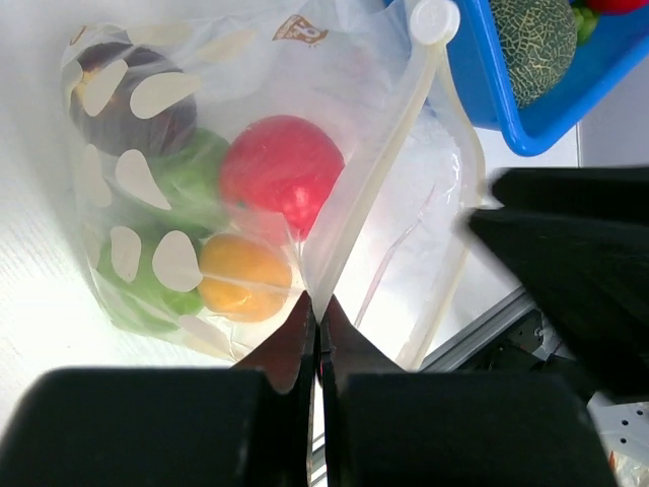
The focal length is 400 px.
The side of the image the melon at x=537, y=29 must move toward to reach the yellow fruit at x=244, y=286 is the left.
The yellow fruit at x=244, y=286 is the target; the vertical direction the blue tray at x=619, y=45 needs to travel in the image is down.
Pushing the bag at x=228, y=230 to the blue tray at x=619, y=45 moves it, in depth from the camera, farther
